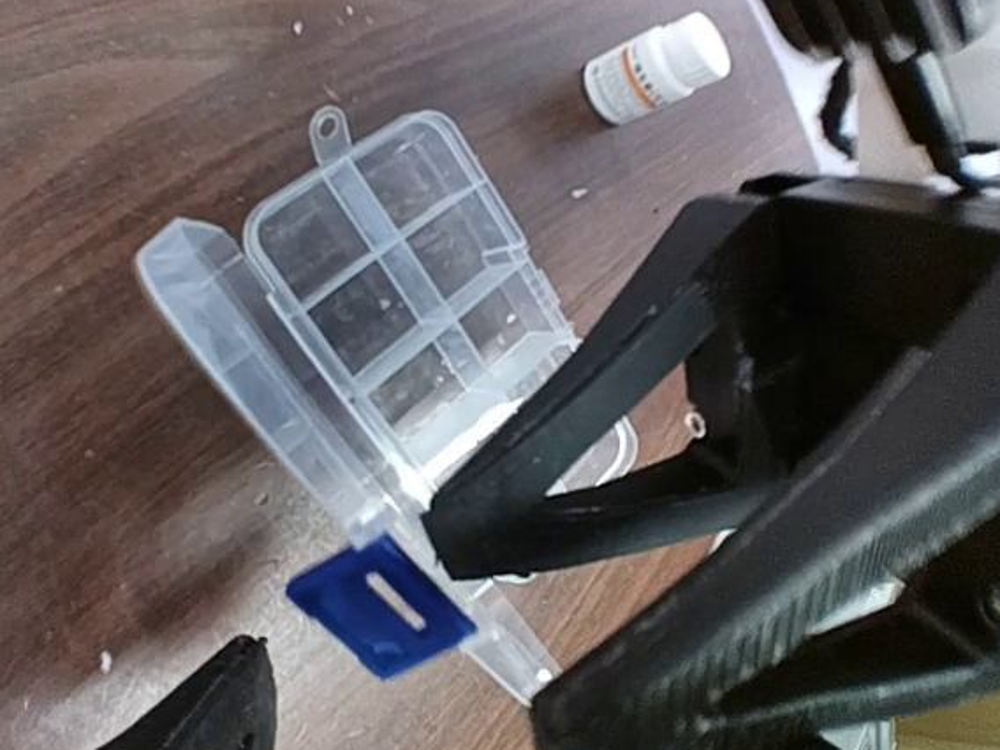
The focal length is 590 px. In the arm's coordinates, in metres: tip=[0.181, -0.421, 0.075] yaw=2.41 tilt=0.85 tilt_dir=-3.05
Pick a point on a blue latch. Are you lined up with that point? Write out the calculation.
Blue latch: at (370, 595)
Going straight down, the gripper lands at: (314, 598)
Error right in the picture ≈ -0.018 m, ignoring height (the point only appears right of the landing spot because of the viewpoint)
Error up in the picture ≈ 0.016 m
Picture right, in the arm's axes = (cos(yaw), sin(yaw)) = (cos(2.41), sin(2.41)) = (-0.744, 0.668)
Picture up, in the arm's axes = (-sin(yaw), cos(yaw)) = (-0.668, -0.744)
Move = error right · picture right + error up · picture up = -0.018 · (-0.744, 0.668) + 0.016 · (-0.668, -0.744) = (0.003, -0.024) m
Target = tip + move = (0.181, -0.421) + (0.003, -0.024) = (0.184, -0.445) m
Distance to move = √(0.003² + (-0.024)²) = 0.024 m
Lined up (within 0.02 m)? 0.024 ≥ 0.02, so no
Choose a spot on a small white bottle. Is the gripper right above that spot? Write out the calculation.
Small white bottle: at (655, 69)
Going straight down, the gripper lands at: (314, 598)
Error right in the picture ≈ 0.113 m
Error up in the picture ≈ 0.190 m
Picture right, in the arm's axes = (cos(yaw), sin(yaw)) = (cos(2.41), sin(2.41)) = (-0.744, 0.668)
Picture up, in the arm's axes = (-sin(yaw), cos(yaw)) = (-0.668, -0.744)
Move = error right · picture right + error up · picture up = 0.113 · (-0.744, 0.668) + 0.190 · (-0.668, -0.744) = (-0.211, -0.066) m
Target = tip + move = (0.181, -0.421) + (-0.211, -0.066) = (-0.030, -0.487) m
Distance to move = √((-0.211)² + (-0.066)²) = 0.221 m
Lined up (within 0.02 m)? 0.221 ≥ 0.02, so no
